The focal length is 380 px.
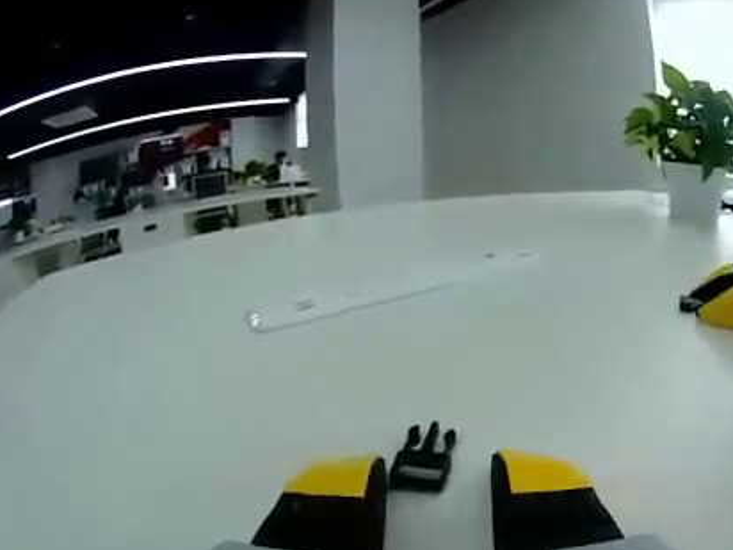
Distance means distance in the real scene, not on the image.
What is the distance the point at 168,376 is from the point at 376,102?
234.8cm

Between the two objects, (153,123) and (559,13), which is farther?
(153,123)

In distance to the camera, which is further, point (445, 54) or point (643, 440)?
point (445, 54)

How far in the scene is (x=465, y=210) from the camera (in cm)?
65.1

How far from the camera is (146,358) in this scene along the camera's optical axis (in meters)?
0.208

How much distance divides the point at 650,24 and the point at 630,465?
247.9 cm

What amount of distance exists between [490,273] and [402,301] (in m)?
0.092

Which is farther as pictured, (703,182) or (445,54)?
(445,54)

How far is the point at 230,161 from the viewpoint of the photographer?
4662 mm

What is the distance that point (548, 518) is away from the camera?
64 millimetres

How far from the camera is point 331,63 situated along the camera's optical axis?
2111 millimetres

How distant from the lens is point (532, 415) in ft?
0.428

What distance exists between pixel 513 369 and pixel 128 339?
26.1cm

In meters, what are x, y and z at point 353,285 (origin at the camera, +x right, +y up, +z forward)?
(-0.011, -0.009, 0.302)

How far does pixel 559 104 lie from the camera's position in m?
2.077

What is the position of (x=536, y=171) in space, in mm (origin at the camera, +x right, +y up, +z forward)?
(1176, 740, 2387)

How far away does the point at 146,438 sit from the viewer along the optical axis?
0.135 metres
